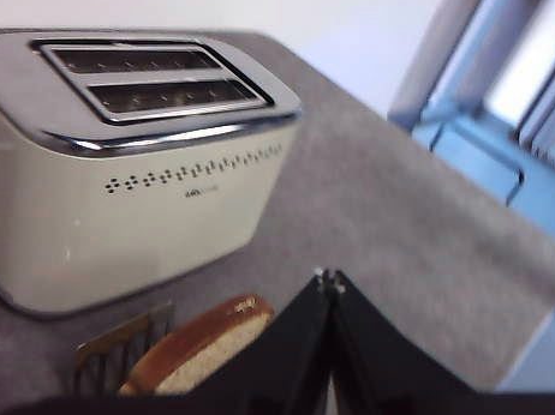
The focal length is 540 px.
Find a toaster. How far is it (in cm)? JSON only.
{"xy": [118, 179], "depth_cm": 36.7}
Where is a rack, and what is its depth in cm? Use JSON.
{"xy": [118, 341], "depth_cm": 42.9}
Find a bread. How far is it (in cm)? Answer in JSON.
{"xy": [203, 341], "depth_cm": 30.7}
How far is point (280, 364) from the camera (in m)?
0.09
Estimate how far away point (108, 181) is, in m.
0.36
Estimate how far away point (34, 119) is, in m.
0.34
